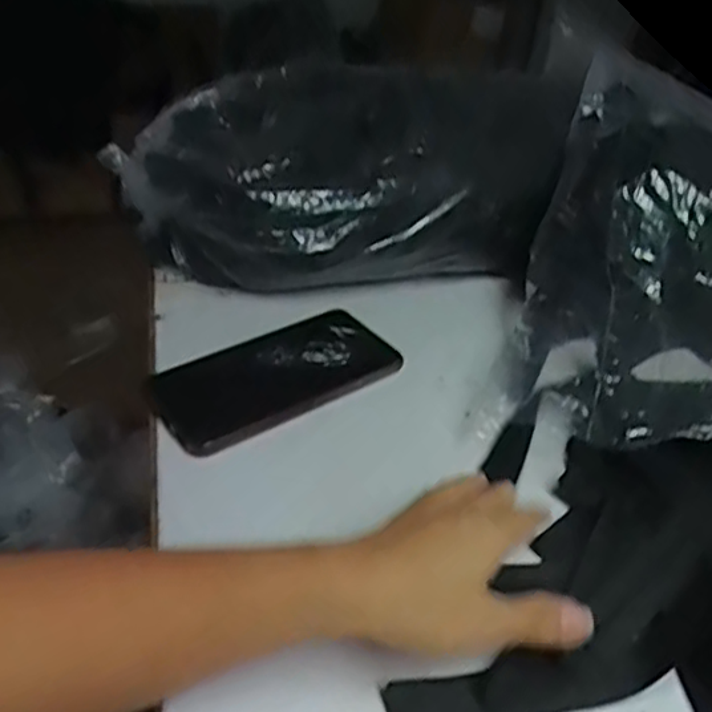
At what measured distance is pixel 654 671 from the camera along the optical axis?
33.9 cm

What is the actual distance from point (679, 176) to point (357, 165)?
232mm

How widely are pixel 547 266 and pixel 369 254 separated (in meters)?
0.13

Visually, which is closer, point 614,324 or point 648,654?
point 648,654

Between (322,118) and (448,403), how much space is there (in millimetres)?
250

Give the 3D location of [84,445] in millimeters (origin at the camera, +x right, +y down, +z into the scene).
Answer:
(-247, 82, 682)

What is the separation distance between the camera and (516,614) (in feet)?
1.07

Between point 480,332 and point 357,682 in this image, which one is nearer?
point 357,682

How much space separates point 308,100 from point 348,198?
115 millimetres

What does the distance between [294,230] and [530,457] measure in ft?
0.75

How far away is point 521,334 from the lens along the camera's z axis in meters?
0.51

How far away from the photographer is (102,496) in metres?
0.66

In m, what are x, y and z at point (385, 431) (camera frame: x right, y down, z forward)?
(0.020, 0.051, 0.507)

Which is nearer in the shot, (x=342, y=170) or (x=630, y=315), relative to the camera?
(x=630, y=315)

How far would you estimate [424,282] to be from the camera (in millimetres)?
624

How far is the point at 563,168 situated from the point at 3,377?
18.94 inches

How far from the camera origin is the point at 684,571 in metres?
0.37

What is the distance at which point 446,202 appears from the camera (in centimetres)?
57.5

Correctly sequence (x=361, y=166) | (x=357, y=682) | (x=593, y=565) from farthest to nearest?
(x=361, y=166), (x=593, y=565), (x=357, y=682)

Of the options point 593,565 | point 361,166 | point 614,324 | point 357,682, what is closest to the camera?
point 357,682

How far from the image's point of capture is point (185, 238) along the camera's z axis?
1.874ft

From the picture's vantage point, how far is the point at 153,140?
23.25 inches

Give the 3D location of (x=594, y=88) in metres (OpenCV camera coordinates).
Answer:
(0.198, -0.222, 0.622)
